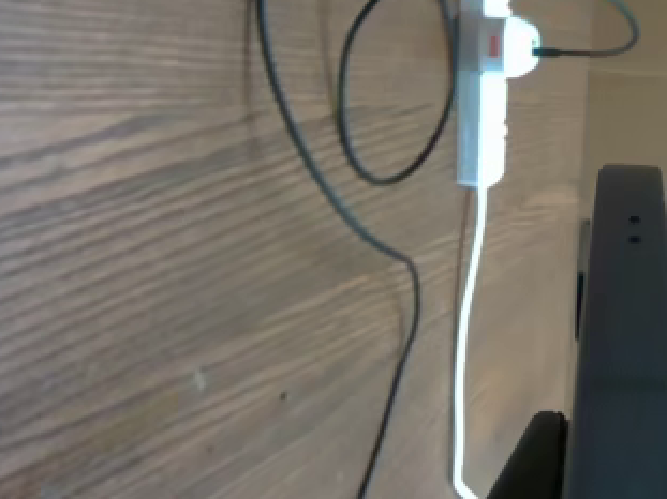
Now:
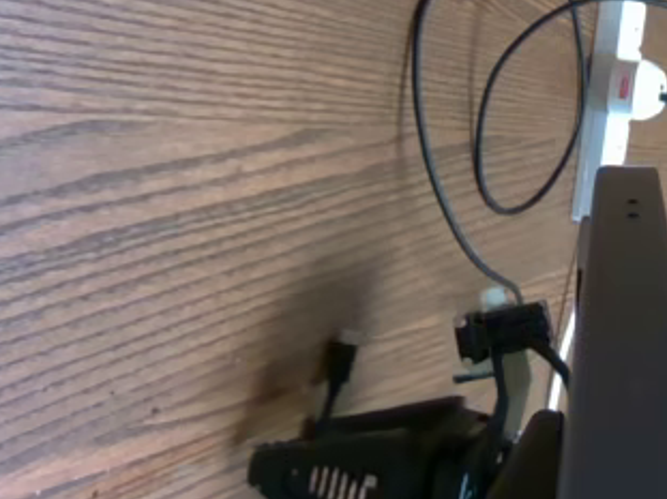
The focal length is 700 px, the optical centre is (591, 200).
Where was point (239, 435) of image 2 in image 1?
[104, 445]
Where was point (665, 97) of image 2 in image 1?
[538, 51]
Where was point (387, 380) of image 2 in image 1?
[271, 366]
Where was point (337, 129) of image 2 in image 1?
[175, 114]
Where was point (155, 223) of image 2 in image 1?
out of view
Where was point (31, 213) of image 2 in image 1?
out of view
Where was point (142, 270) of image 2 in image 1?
out of view
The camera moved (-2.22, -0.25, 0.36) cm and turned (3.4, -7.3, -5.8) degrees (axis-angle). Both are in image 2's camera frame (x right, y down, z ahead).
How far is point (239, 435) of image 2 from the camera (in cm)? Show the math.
Same point in image 1: (104, 445)
Lens distortion: too large to triangulate
Depth ~ 32.1 cm
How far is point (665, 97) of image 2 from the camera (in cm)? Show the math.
Same point in image 1: (538, 51)
Lens distortion: small
Without the rotation = (538, 51) rotated by (-3.4, 7.3, 5.8) degrees = (640, 94)
Shift in x = 640 - 665 = -25 px
Pixels from centre = 640 - 591 = 49 px
Depth = (focal length * move right - pixels from centre * move ahead) / shift = (700 * (-2.22) - 49 * 0.36) / (-25) = (-1554 - 17.64) / (-25) = -1571.64 / (-25) = 62.9 cm
